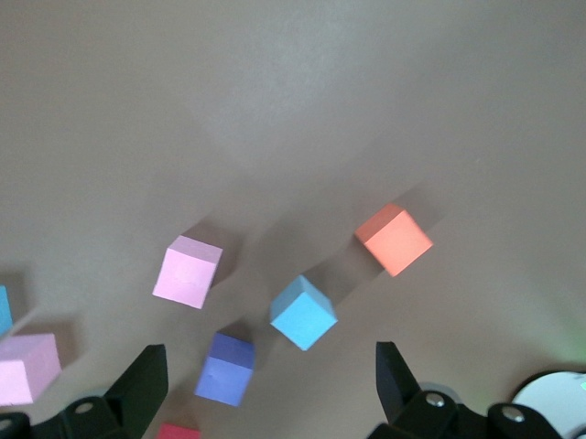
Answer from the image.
To make the pink cube at x=29, y=358's bounding box enclose the orange cube at x=391, y=235 as well, do you extend it on the right or left side? -> right
Suppose the robot is aiming for the pink cube at x=29, y=358 but is positioned above the orange cube at x=391, y=235 by mistake. To fix this, should it move right or left? -> left
Were the photo printed and hung upside down on a wall, which of the purple block at x=189, y=262 or the pink cube at x=29, y=358 would be seen nearer the floor? -> the purple block
Trimming the picture strip by strip from its bottom, does the orange cube at x=391, y=235 survive longer than the pink cube at x=29, y=358? -> yes
